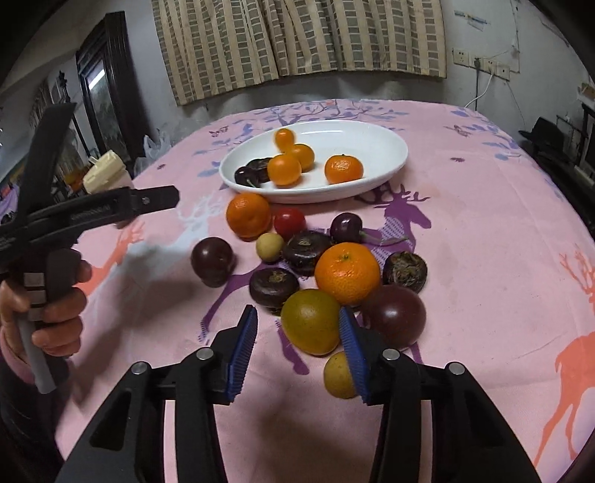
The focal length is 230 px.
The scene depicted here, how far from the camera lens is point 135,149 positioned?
3.846 ft

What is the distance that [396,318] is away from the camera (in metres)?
0.110

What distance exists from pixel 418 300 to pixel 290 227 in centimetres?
12.1

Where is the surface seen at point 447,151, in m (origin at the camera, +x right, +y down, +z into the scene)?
(0.246, -0.169, 0.294)

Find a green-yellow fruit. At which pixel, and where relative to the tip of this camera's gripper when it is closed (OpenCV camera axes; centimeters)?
(311, 321), offset (0.5, 0.1, -0.7)

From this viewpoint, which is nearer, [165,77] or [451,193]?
[451,193]

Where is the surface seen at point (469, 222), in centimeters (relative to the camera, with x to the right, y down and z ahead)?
(17.4, -3.2, 18.6)

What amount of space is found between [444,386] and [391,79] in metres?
1.187

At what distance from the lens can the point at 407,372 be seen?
0.211 ft

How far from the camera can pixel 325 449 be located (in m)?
0.092

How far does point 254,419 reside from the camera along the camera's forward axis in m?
0.109

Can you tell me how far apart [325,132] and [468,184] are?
0.249 meters

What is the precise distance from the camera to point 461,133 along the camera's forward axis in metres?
0.350

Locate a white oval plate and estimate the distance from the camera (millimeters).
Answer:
[372,149], 303 millimeters

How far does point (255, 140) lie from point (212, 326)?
0.315 meters

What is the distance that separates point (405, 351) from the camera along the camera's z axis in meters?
0.126

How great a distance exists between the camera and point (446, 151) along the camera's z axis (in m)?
0.295

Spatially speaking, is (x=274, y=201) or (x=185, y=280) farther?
(x=274, y=201)

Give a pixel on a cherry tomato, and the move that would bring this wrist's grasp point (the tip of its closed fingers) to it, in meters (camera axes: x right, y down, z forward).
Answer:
(289,222), offset (-0.009, -0.063, 0.069)

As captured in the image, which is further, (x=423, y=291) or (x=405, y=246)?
(x=405, y=246)
